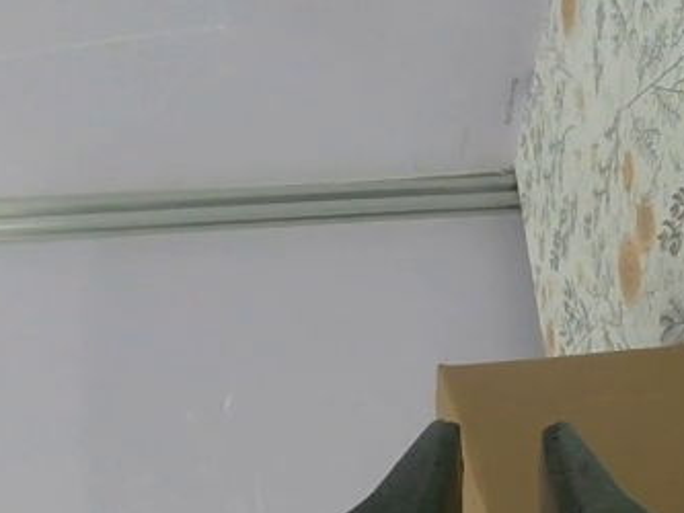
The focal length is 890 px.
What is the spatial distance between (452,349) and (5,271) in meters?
0.420

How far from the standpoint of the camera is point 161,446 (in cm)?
80.3

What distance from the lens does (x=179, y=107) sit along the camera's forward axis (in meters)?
0.784

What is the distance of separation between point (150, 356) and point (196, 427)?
3.22 inches

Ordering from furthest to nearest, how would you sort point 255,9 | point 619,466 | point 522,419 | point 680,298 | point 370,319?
point 370,319, point 255,9, point 680,298, point 522,419, point 619,466

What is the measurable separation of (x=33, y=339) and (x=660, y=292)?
24.07 inches

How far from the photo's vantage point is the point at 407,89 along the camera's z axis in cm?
77.1

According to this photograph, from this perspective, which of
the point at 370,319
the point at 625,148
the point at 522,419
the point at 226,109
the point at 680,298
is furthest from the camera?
the point at 370,319

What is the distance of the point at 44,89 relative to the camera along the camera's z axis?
2.493 ft

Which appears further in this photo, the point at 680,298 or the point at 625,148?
the point at 625,148

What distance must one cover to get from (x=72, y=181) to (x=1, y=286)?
0.388ft

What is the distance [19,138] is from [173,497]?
0.328 meters

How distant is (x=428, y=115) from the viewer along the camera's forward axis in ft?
2.646

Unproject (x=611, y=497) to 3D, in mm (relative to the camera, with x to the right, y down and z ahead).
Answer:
(32, 29, 101)

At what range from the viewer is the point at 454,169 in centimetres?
88.2

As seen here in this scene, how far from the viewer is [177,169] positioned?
85.9 cm

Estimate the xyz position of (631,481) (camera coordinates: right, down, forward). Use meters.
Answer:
(0.094, 0.073, 0.274)

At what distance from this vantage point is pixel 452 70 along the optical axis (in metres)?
0.751

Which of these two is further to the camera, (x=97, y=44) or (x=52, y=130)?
(x=52, y=130)

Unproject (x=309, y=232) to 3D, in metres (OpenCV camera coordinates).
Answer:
(-0.028, -0.022, 0.895)

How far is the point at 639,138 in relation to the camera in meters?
0.451

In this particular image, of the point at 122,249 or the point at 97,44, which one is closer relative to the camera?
the point at 97,44

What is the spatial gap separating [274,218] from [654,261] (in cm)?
50.9
